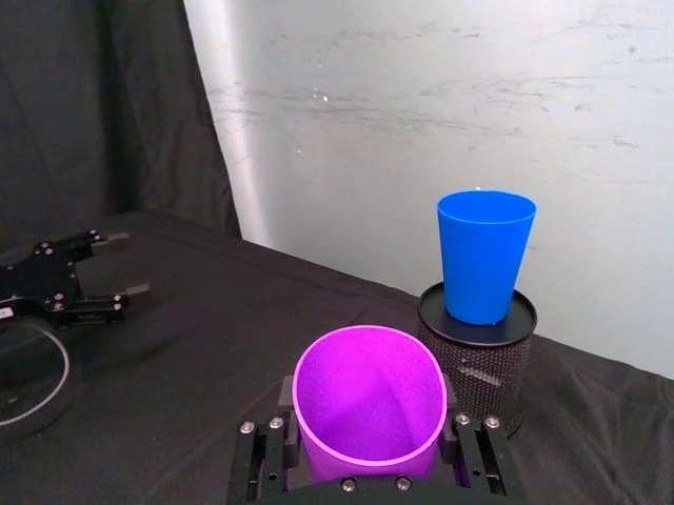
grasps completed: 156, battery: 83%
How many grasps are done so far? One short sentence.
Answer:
156 grasps have been completed so far.
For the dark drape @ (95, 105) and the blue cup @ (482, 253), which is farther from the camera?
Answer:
The dark drape
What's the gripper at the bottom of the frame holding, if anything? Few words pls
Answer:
a purple cup
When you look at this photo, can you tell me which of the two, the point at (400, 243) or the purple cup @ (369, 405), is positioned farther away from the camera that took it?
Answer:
The point at (400, 243)
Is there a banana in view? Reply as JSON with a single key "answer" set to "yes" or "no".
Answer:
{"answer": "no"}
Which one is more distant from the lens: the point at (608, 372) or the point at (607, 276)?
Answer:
The point at (607, 276)
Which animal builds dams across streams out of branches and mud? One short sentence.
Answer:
Beavers build dams out of branches and mud.
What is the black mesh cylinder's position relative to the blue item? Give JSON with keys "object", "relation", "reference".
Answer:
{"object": "black mesh cylinder", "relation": "under", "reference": "blue cup"}
